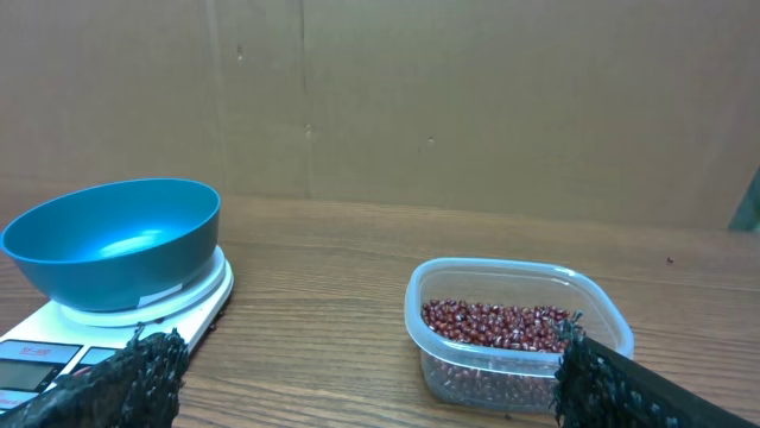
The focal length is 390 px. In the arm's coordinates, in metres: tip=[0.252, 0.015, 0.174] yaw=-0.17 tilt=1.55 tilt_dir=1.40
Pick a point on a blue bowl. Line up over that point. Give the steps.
Blue bowl: at (114, 239)
Spot straight below the gripper: below the image
Error right in the image ≈ -0.271 m
Error up in the image ≈ 0.278 m
Image right, in the arm's axes = (cos(yaw), sin(yaw)) = (cos(-0.17), sin(-0.17)) = (0.986, -0.169)
Image up, in the arm's axes = (-sin(yaw), cos(yaw)) = (0.169, 0.986)
Move = error right × image right + error up × image up = -0.271 × (0.986, -0.169) + 0.278 × (0.169, 0.986) = (-0.220, 0.320) m
New position = tip + move = (0.252, 0.015) + (-0.220, 0.320) = (0.032, 0.335) m
Length of the move = √((-0.220)² + 0.320²) = 0.388 m
Lined up to begin with (within 0.02 m)? 0.388 ≥ 0.02, so no
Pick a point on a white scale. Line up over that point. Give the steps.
White scale: at (71, 327)
Spot straight below the gripper: below the image
Error right in the image ≈ -0.253 m
Error up in the image ≈ 0.178 m
Image right, in the arm's axes = (cos(yaw), sin(yaw)) = (cos(-0.17), sin(-0.17)) = (0.986, -0.169)
Image up, in the arm's axes = (-sin(yaw), cos(yaw)) = (0.169, 0.986)
Move = error right × image right + error up × image up = -0.253 × (0.986, -0.169) + 0.178 × (0.169, 0.986) = (-0.219, 0.218) m
New position = tip + move = (0.252, 0.015) + (-0.219, 0.218) = (0.033, 0.233) m
Length of the move = √((-0.219)² + 0.218²) = 0.309 m
Lined up to begin with (within 0.02 m)? 0.309 ≥ 0.02, so no
